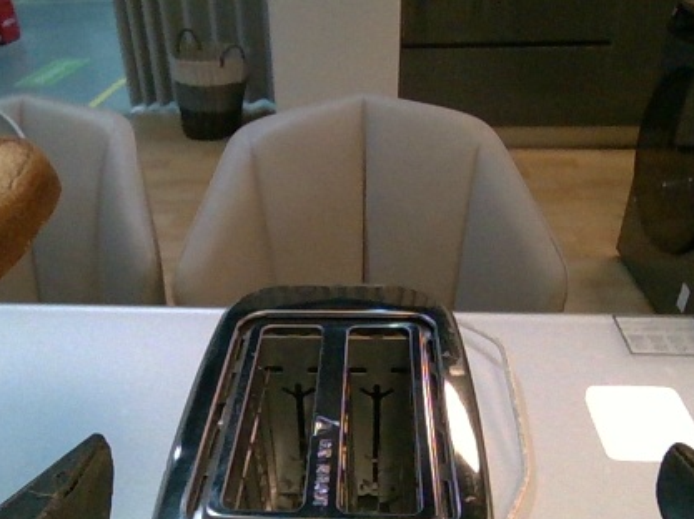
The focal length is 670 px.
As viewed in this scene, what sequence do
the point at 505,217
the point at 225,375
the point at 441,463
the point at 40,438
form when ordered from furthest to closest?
1. the point at 505,217
2. the point at 40,438
3. the point at 225,375
4. the point at 441,463

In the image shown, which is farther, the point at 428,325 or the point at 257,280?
the point at 257,280

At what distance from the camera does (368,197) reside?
91.5cm

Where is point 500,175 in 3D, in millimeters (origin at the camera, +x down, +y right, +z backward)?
(-107, 197, -873)

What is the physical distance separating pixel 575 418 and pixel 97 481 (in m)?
0.58

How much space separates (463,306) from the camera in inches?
35.41

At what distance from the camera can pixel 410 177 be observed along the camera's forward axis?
2.954 feet

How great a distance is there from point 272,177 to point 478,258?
0.960ft

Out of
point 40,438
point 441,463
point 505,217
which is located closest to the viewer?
point 441,463

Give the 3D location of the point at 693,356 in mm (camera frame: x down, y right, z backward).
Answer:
(102, 361, -690)

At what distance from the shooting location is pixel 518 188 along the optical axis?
0.87 m

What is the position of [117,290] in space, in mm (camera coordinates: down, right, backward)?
(43, -318, -907)

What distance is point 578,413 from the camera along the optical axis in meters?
0.61

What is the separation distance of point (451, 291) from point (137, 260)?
42.4 cm

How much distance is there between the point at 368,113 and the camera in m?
0.92

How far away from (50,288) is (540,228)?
27.71 inches

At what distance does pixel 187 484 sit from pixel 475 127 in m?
0.71

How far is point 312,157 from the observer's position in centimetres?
89.6

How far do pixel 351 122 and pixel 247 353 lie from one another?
0.58 metres

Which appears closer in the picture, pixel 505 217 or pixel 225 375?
pixel 225 375

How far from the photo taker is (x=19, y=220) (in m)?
0.21

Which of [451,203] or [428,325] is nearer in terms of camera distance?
[428,325]

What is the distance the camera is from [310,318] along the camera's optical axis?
0.41 m
